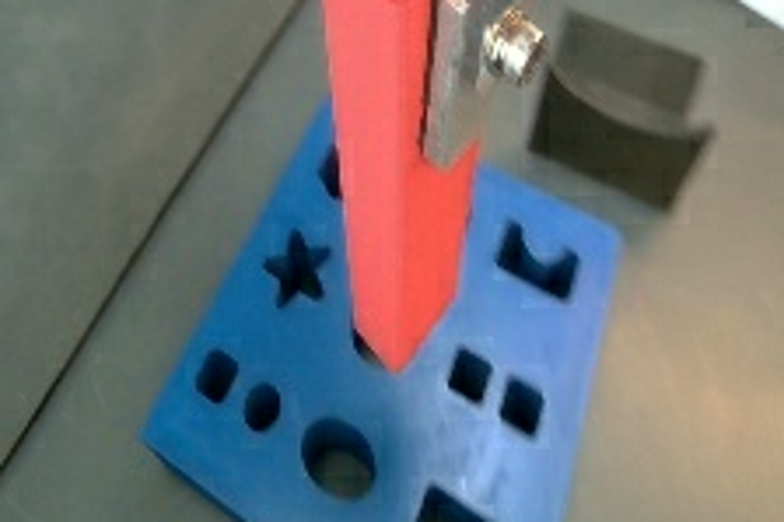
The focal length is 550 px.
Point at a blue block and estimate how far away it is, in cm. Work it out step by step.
Location: (432, 495)
Opposite edges: (218, 296), (572, 465)
Apparent size = sqrt((572 - 218)**2 + (465 - 296)**2) = 392 px
Physical size ~ 22.4 cm
Distance from the camera = focal length * physical size / apparent size = 550 * 22.4 / 392 = 31.4 cm
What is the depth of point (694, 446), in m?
0.352
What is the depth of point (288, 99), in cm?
49.3
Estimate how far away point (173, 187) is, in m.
0.443
